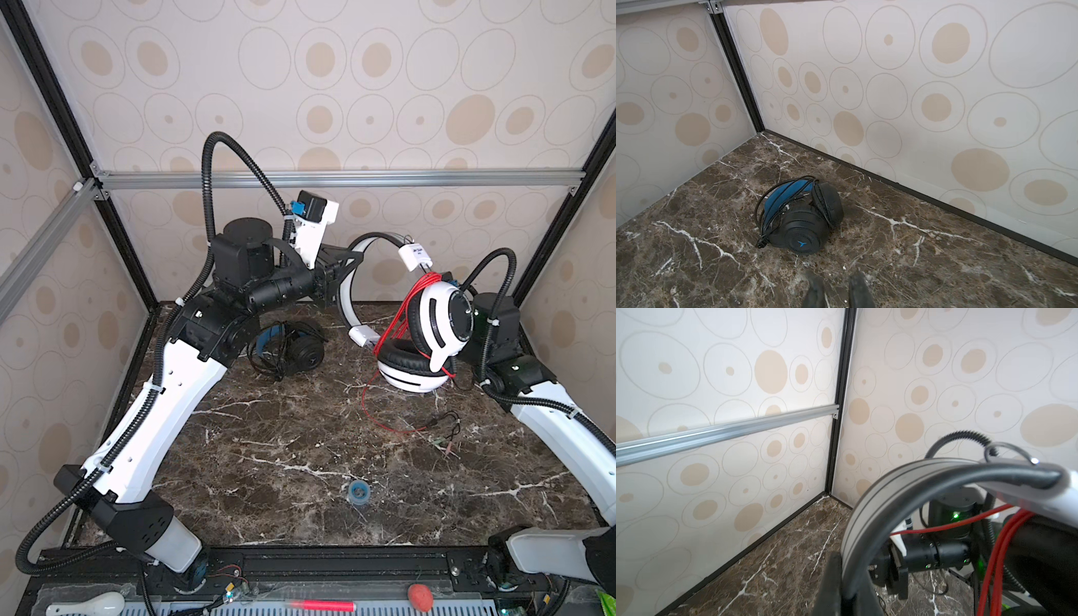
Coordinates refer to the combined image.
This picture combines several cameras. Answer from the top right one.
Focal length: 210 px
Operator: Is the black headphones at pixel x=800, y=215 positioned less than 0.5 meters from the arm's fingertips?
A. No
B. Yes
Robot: B
